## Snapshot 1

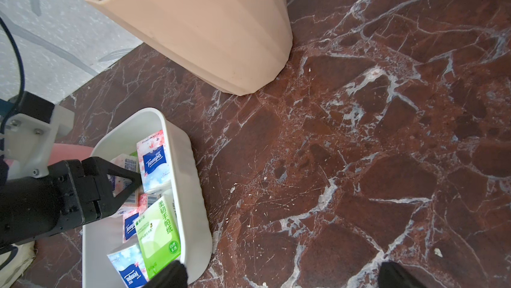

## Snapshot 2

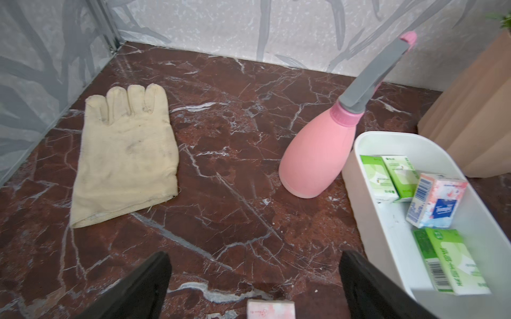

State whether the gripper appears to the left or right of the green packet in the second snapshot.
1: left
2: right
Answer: 1
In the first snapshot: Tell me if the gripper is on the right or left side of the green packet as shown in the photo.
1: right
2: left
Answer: 1
